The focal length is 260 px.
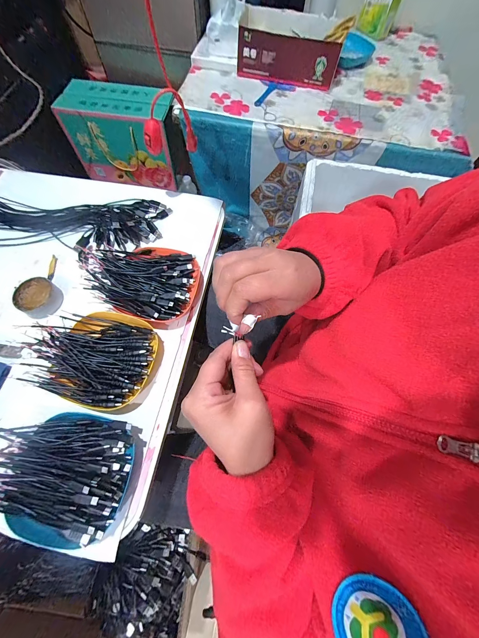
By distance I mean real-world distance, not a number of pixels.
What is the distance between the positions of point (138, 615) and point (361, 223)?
780mm

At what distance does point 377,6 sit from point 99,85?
861mm

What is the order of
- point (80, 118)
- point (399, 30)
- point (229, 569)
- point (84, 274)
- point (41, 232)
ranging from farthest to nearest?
1. point (399, 30)
2. point (80, 118)
3. point (41, 232)
4. point (84, 274)
5. point (229, 569)

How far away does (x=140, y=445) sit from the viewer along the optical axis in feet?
1.17

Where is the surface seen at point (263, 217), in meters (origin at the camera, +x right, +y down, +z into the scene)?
(0.088, -0.371, 0.936)

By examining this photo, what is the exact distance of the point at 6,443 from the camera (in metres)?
0.31

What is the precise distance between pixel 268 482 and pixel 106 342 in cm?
30.1

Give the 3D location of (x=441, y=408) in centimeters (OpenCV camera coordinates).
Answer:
(14.0, 6.2, 17.8)

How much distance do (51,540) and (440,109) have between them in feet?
3.74

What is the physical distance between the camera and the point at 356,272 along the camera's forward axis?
10.91 inches

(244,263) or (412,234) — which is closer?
(244,263)

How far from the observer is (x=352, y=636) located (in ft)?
0.49

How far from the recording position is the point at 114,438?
334 millimetres

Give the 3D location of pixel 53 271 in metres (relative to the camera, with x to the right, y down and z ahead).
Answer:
(-0.341, -0.088, 0.469)

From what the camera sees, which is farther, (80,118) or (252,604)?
(80,118)

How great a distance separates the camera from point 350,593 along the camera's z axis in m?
0.17

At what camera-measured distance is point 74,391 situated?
0.35m

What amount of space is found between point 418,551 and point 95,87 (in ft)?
3.82

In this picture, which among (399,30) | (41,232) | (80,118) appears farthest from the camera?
(399,30)

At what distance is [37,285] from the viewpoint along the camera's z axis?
1.410 feet

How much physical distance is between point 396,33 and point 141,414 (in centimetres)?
129.7

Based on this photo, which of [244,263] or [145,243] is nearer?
[244,263]

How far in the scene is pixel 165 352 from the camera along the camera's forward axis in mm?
409
